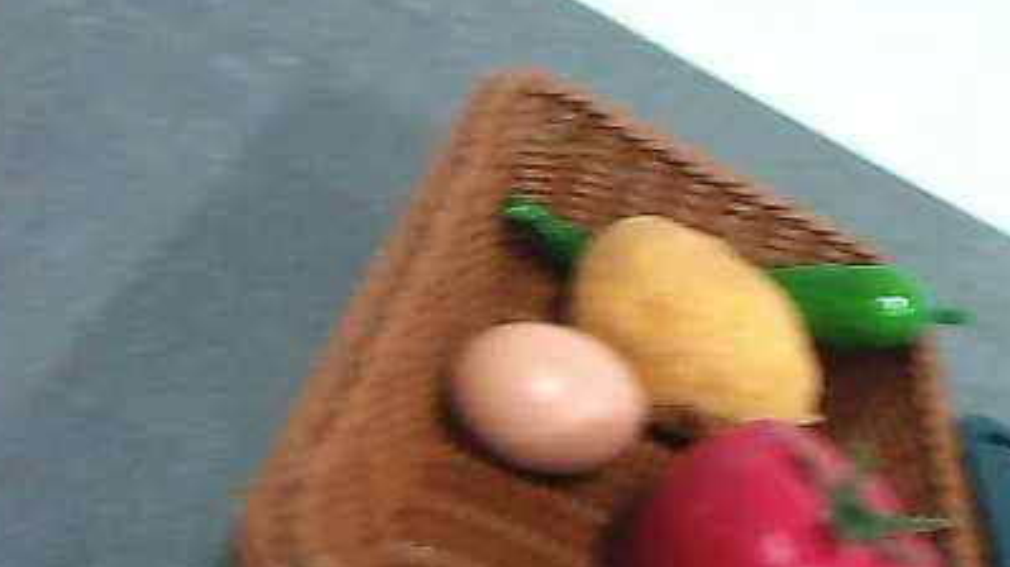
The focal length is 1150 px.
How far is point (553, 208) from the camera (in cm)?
44.9
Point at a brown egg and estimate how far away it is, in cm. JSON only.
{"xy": [542, 393], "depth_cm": 33.0}
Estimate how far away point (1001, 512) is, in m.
0.500
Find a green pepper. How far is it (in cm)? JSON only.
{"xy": [851, 305], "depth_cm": 42.3}
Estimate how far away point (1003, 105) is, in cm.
75.8
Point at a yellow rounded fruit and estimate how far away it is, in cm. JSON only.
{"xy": [712, 335], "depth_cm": 36.4}
